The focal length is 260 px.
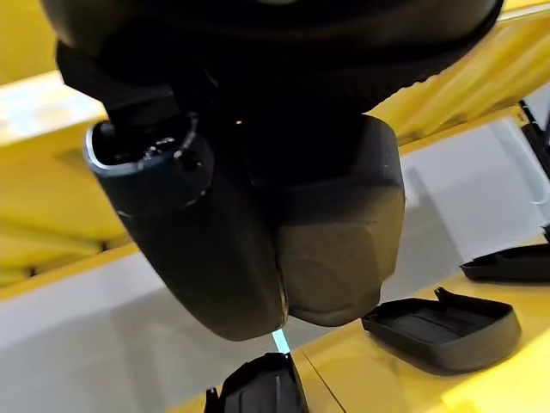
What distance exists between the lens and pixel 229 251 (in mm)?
78

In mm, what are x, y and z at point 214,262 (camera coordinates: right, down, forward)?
(-18, 15, 79)

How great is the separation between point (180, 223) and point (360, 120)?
0.188 ft

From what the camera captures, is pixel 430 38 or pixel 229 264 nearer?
pixel 430 38

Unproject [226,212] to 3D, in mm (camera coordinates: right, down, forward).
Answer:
(-13, 0, 72)

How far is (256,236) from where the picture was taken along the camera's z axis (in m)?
0.082

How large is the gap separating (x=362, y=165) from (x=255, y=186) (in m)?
0.032

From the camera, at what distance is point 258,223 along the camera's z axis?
82mm

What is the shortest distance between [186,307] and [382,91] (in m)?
0.087

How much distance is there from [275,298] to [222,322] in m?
0.021

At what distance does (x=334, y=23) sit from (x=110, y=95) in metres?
0.049

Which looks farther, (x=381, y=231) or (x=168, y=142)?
(x=381, y=231)

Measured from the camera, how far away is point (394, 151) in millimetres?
80

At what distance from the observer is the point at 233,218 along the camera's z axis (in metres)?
0.074

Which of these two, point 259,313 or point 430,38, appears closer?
point 430,38

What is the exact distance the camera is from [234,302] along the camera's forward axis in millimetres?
88

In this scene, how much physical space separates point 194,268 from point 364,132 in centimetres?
6.4

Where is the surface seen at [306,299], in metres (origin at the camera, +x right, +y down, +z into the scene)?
(0.013, 0.034, 0.104)

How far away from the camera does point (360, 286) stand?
0.326 ft

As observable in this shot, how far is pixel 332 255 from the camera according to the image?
89 millimetres

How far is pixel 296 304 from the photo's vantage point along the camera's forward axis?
0.105m
